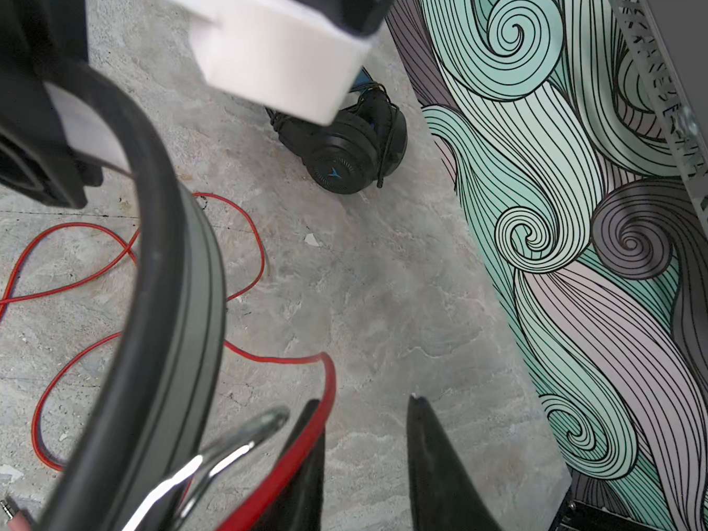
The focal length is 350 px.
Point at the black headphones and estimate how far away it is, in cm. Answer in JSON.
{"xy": [349, 152], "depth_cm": 41.7}
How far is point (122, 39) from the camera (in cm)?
39.2
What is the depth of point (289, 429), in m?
0.389
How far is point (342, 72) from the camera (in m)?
0.063
